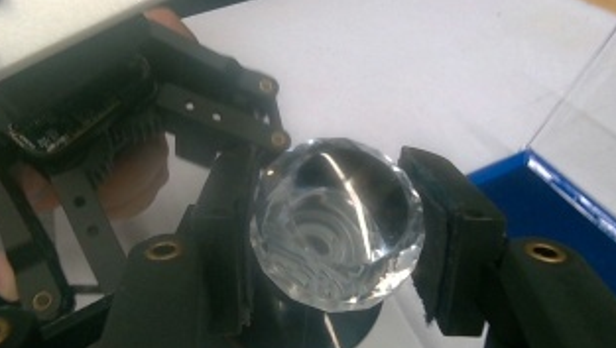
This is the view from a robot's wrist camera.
- Is it more than 0.1 meters from the camera to the point at (447, 111)?
A) No
B) Yes
- B
- How far back from the lens is the point at (487, 67)?
A) 0.111 meters
B) 0.352 meters
C) 0.062 meters
D) 0.198 meters
- B
- Find out if the point at (215, 280) is farther than 0.04 meters from the camera
A) No
B) Yes
- B
- Compute the depth of the point at (585, 268) in camera coordinates.
A) 0.324 meters
B) 0.148 meters
C) 0.067 meters
- C
- Okay, the point at (512, 213) versus the point at (300, 85): which one's closer to the camera?
A) the point at (512, 213)
B) the point at (300, 85)
- A
- depth of the point at (552, 148)
A) 0.288 meters
B) 0.537 meters
- A
